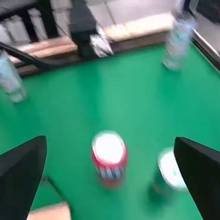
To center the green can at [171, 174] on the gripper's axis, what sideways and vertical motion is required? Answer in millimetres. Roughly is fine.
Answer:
right 105 mm / down 132 mm
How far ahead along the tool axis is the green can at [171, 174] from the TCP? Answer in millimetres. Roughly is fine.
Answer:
141 mm
